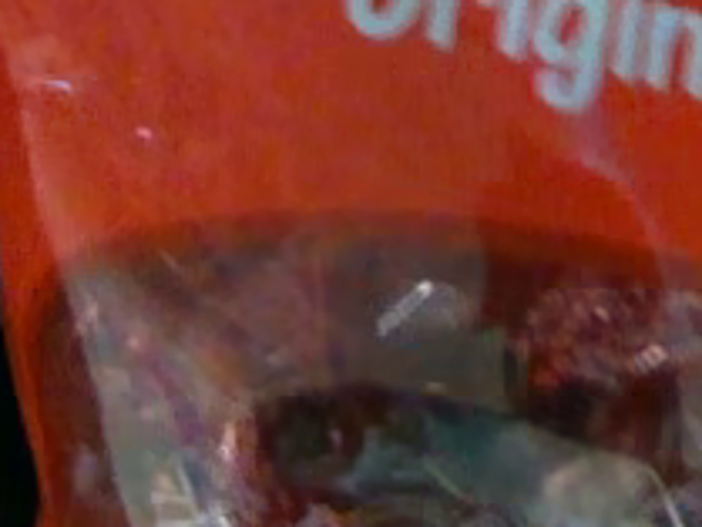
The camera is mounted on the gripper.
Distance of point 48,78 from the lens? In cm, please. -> 7.9 centimetres or so.
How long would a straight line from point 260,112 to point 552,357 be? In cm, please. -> approx 2.6 centimetres
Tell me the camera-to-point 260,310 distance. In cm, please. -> It's about 7.9 centimetres away.
